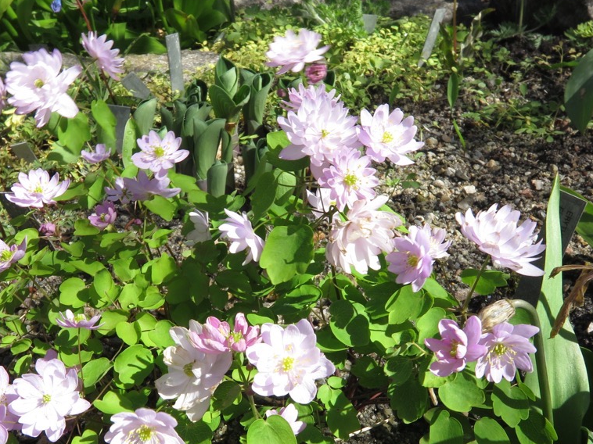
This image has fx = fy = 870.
Find the distance between the broad green leaf at (559,357) and the camera. [inches]

14.1

Distance of the flower cluster at (20,402) from the lens in inches?

12.2

For the log: distance between point (334,128) and the flower cluster at (20,402) in inches?

5.8

what is distance between the broad green leaf at (559,357) and the thin flower stem at (540,362)
[inches]

1.5

Need depth of the thin flower stem at (540,362) from the camera. [inches]

12.8

Say how far point (335,149) is from point (413,258). [inches]

1.8

